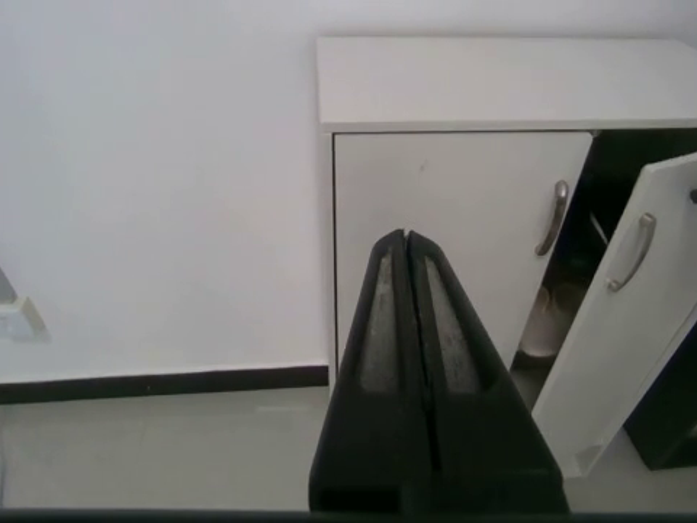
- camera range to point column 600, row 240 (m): 0.60
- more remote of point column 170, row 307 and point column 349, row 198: point column 170, row 307
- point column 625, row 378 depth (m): 0.68
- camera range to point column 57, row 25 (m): 0.58
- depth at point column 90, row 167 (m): 0.70
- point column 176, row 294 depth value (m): 0.86
